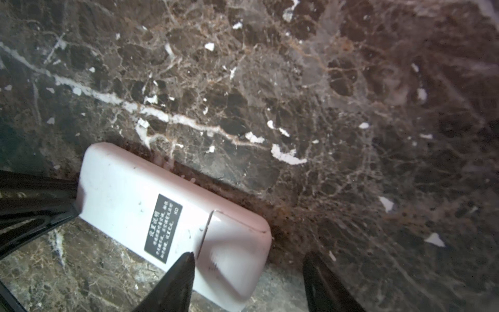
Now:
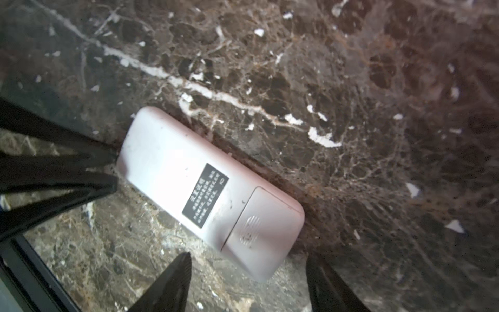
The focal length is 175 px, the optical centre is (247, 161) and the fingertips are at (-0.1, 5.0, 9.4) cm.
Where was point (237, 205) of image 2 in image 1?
[196, 234]
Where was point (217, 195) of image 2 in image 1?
[174, 226]
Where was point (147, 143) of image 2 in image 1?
[97, 182]
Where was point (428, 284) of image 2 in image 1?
[412, 303]
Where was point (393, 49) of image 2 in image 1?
[351, 52]
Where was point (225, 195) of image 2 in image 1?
[182, 225]
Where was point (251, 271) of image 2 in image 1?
[224, 302]
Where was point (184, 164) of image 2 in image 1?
[137, 199]
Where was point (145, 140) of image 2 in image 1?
[95, 179]
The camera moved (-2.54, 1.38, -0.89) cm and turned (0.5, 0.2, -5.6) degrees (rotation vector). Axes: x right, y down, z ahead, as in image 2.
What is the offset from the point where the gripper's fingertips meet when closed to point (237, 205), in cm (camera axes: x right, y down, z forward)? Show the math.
Same point in image 1: (196, 234)
Lens distortion: small
Without the rotation = (196, 234) rotated by (-0.5, -0.2, 5.6) degrees = (188, 230)
Disparity in x = 188 - 237 = -49 px
Pixels from centre = 188 - 247 = -59 px
Depth = (focal length * move right - pixels from centre * move ahead) / disparity = (175 * (-2.54) - (-59) * (-0.89)) / (-49) = (-444.5 - 52.51) / (-49) = -497.01 / (-49) = 10.1 cm
Right of the camera = (x - centre x) * depth / focal length = (237 - 247) * 10.1 / 175 = -0.6 cm
Down from the camera = (y - centre y) * depth / focal length = (205 - 161) * 10.1 / 175 = 2.5 cm
Offset = (right, down, depth) - fingertips = (-0.6, 2.5, 10.1) - (-0.1, 5.0, 9.4) = (-0.5, -2.5, 0.7) cm
Between the fingers? no
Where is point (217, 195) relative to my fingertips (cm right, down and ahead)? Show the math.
Same point in image 1: (174, 226)
Lens distortion: small
Without the rotation = (174, 226) rotated by (-0.5, -0.2, 5.6) degrees = (167, 220)
Disparity in x = 167 - 217 = -50 px
Pixels from centre = 167 - 247 = -80 px
Depth = (focal length * move right - pixels from centre * move ahead) / disparity = (175 * (-2.54) - (-80) * (-0.89)) / (-50) = (-444.5 - 71.2) / (-50) = -515.7 / (-50) = 10.3 cm
Right of the camera = (x - centre x) * depth / focal length = (217 - 247) * 10.3 / 175 = -1.8 cm
Down from the camera = (y - centre y) * depth / focal length = (195 - 161) * 10.3 / 175 = 2.0 cm
Offset = (right, down, depth) - fingertips = (-1.8, 2.0, 10.3) - (-0.1, 5.0, 9.4) = (-1.7, -3.0, 0.9) cm
Between the fingers? no
